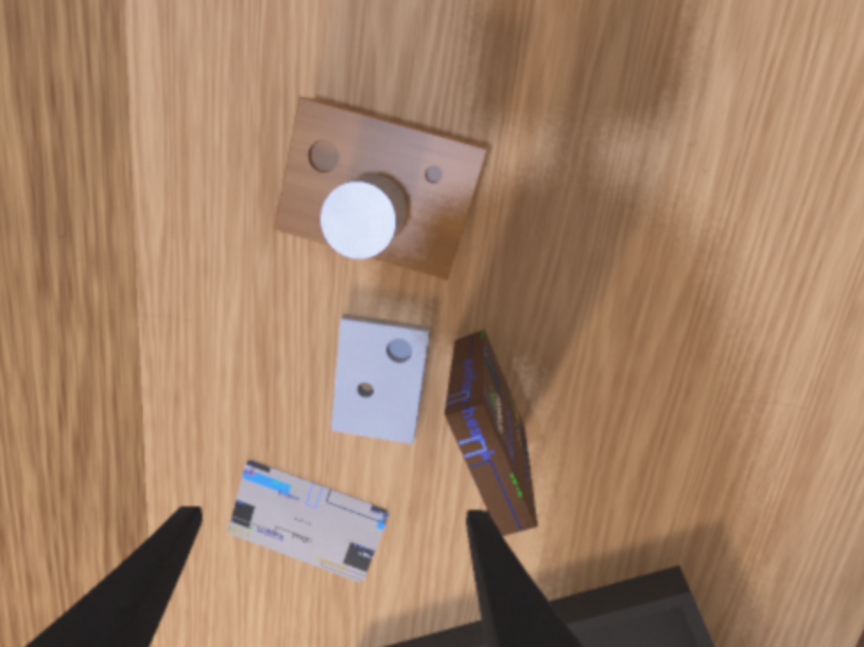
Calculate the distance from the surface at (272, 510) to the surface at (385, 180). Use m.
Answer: 0.20
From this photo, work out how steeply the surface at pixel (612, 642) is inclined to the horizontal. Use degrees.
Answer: 0
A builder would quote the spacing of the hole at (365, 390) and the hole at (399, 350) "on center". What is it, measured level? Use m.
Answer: 0.03
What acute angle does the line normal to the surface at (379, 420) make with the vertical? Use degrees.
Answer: 0
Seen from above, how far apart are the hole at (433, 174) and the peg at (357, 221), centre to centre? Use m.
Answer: 0.03
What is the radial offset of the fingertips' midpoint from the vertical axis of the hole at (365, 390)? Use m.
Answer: 0.07
